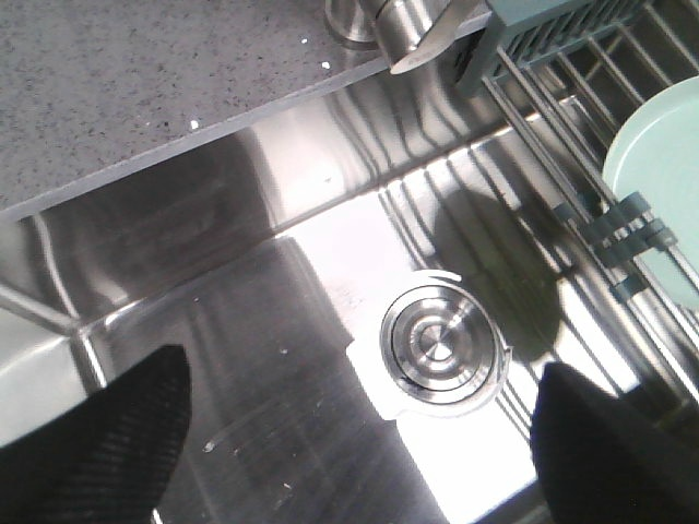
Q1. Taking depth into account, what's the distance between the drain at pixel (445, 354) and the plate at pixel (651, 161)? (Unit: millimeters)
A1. Looks like 232 millimeters.

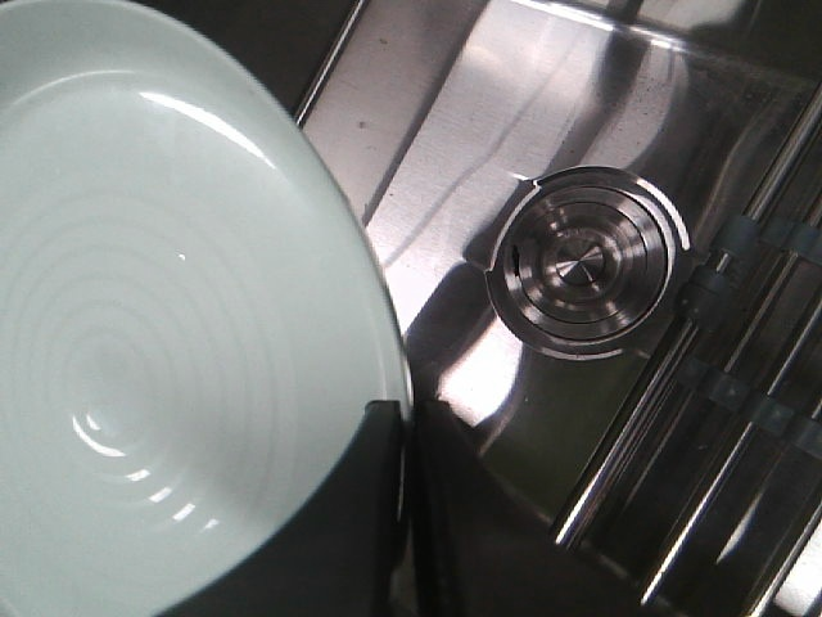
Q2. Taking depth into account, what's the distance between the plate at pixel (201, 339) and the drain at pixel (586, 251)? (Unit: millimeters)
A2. Looks like 340 millimeters.

